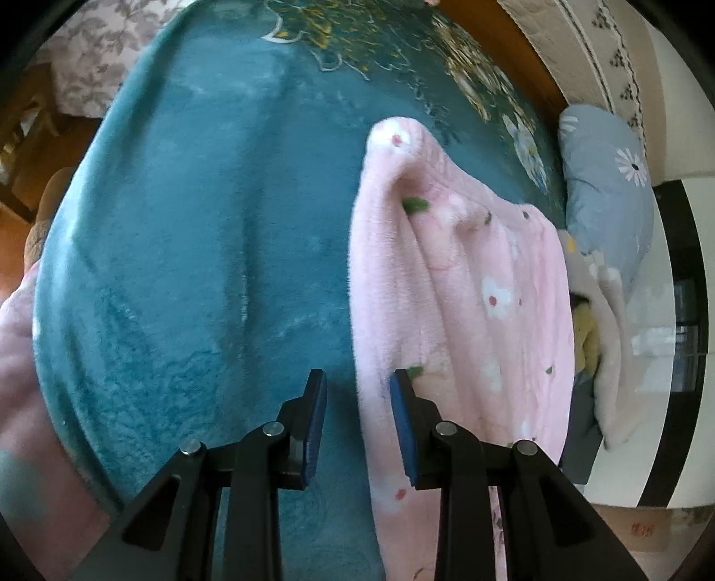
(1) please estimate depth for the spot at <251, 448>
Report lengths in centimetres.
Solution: 6.7cm.
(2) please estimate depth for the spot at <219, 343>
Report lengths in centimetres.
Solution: 10.2cm.
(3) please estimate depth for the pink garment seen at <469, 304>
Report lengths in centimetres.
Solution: 16.4cm.
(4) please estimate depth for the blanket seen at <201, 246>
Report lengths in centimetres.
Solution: 9.8cm.
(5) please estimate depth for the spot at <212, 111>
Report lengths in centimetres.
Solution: 9.5cm.
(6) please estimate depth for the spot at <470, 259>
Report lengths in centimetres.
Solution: 18.0cm.
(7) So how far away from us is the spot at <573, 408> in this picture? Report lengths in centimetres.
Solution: 32.1cm.
